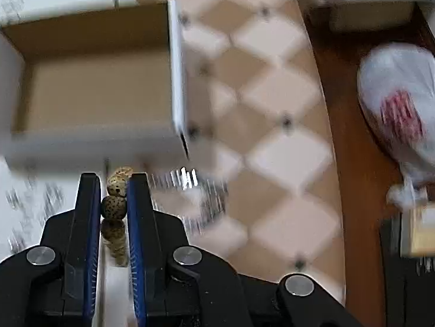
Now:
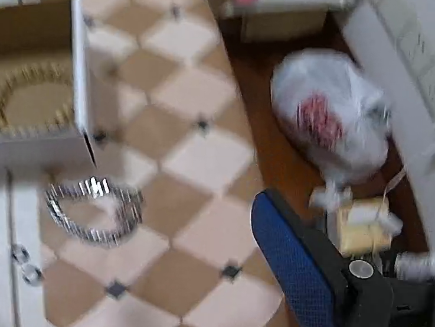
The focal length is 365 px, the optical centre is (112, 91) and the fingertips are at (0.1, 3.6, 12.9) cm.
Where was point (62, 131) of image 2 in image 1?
[159, 126]
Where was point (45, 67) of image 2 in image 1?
[142, 65]
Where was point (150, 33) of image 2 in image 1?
[241, 31]
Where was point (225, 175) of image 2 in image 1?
[304, 173]
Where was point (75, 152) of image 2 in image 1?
[169, 145]
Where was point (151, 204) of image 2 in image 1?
[234, 197]
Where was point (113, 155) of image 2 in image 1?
[204, 149]
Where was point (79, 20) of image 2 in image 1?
[176, 22]
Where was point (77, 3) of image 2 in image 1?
[173, 5]
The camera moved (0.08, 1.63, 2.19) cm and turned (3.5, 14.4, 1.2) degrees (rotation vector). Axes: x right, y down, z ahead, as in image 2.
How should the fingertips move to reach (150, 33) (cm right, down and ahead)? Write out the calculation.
Same point in image 1: (241, 31)
Lens distortion: too large to triangulate
Depth by eye ≈ 34.2 cm
Right of the camera = (x − centre x) × depth / focal length = (150 − 112) × 34.2 / 365 = 3.6 cm
Down from the camera = (y − centre y) × depth / focal length = (33 − 91) × 34.2 / 365 = -5.4 cm
From the fingertips = (right, down, depth) − fingertips = (3.6, -5.4, 34.2) − (0.1, 3.6, 12.9) = (3.5, -9.0, 21.3) cm
Would closing now pinch that exact spot? no
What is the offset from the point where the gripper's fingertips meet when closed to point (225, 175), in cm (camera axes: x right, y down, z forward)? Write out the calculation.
Same point in image 1: (304, 173)
Lens distortion: too large to triangulate
Depth by eye ≈ 26.9 cm
Right of the camera ≈ 8.8 cm
Down from the camera ≈ 6.6 cm
From the fingertips = (right, down, depth) − fingertips = (8.8, 6.6, 26.9) − (0.1, 3.6, 12.9) = (8.7, 3.0, 14.0) cm
Would closing now pinch that exact spot? no
